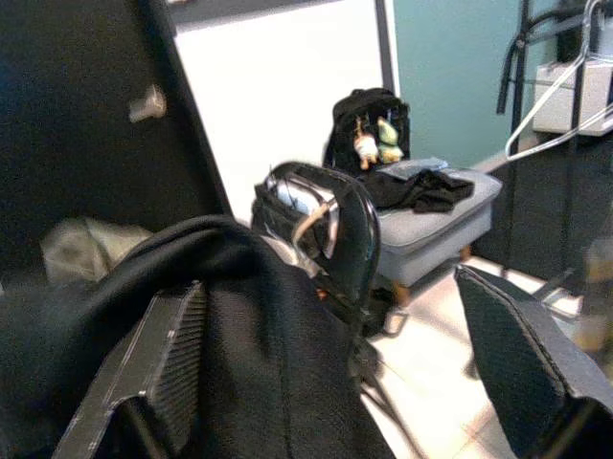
**What is the distance between the camera and pixel <530, 319>?**
81 mm

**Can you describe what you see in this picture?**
A cluttered indoor space with dark fabric draped in the foreground, a black backpack with two small plush charms hanging on it, a grey container with dark cloth on top, and a white panel against a teal wall.

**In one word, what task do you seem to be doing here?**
Unclear

**So how far away from us is the cloth @ <258, 334> in this picture?**
99 mm

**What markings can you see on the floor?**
The pale floor has thin lines that divide it into tiles.

